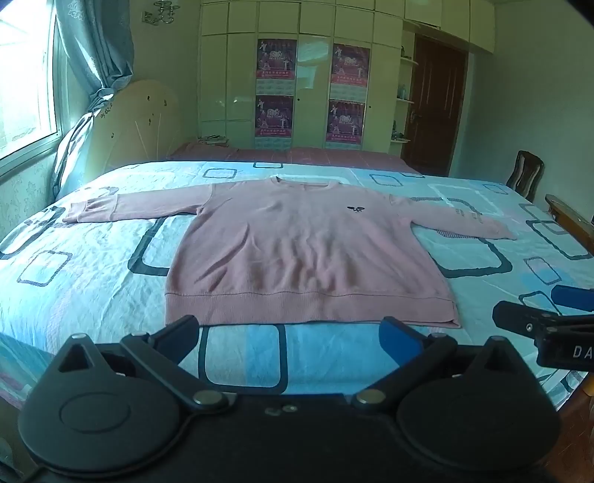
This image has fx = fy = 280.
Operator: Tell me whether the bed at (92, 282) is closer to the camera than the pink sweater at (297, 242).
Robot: yep
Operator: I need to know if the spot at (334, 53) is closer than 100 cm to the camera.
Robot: nope
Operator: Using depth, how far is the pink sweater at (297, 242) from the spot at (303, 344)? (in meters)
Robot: 0.235
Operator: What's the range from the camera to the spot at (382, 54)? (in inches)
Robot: 86.5
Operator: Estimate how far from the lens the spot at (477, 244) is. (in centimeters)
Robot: 55.9
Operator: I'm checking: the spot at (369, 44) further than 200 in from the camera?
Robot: nope
